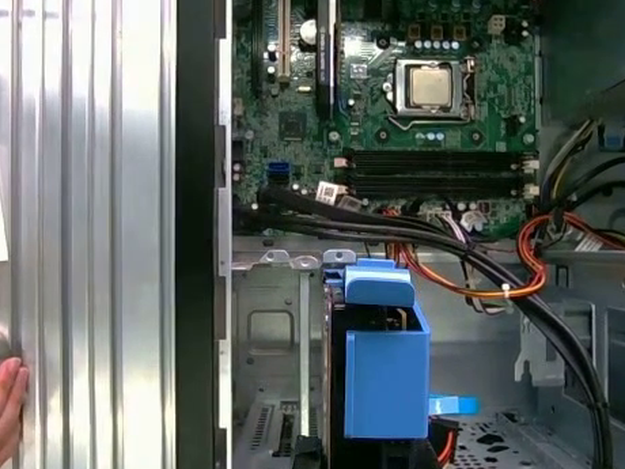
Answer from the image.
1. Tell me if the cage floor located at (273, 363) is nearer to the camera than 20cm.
No
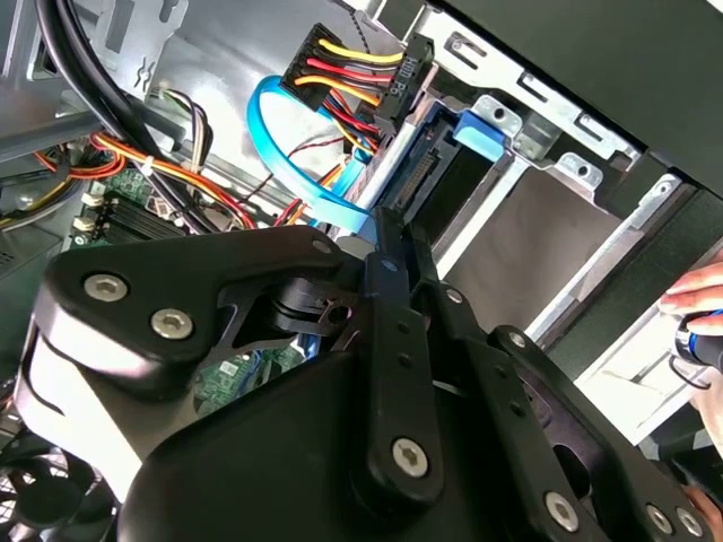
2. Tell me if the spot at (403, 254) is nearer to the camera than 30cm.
Yes
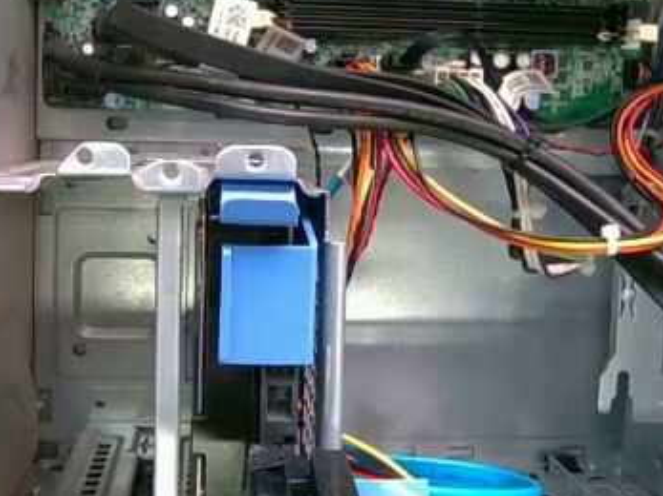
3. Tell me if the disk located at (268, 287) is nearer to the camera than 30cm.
Yes
